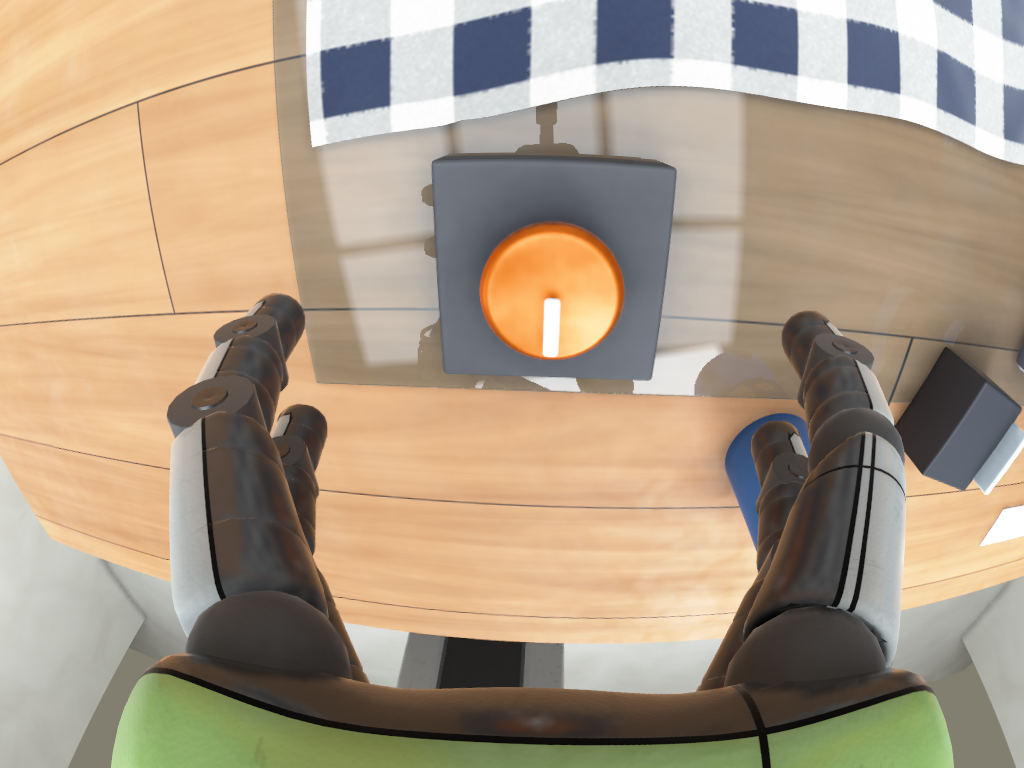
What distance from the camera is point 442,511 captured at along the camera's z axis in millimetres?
313

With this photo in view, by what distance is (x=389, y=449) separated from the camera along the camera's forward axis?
289mm

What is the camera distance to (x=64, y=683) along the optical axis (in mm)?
1357

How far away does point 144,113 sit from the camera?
189mm

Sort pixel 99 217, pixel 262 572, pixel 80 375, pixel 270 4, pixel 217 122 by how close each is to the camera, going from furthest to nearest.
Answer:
pixel 80 375
pixel 99 217
pixel 217 122
pixel 270 4
pixel 262 572

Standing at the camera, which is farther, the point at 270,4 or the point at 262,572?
the point at 270,4

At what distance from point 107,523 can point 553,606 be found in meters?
0.453

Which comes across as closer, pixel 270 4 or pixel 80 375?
pixel 270 4

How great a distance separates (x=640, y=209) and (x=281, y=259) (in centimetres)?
17.7

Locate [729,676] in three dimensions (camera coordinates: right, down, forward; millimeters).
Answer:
(24, 32, 44)

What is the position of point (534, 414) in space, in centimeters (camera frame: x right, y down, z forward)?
(1.2, 1.7, 26.9)

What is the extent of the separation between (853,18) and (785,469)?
211mm

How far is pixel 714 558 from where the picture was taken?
0.324 metres

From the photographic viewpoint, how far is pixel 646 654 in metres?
1.718

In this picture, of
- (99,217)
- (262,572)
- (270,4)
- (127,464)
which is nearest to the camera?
(262,572)

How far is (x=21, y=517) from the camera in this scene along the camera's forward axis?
1.331m

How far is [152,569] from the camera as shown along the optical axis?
40.8cm

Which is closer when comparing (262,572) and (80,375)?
(262,572)

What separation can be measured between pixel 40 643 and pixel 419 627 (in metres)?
2.451

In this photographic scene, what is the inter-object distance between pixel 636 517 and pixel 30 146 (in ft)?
1.598

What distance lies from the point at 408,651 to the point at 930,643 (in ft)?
9.627

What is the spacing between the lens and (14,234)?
0.731 feet

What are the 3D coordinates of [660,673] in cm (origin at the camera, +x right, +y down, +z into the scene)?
(63.7, 124.2, 180.8)
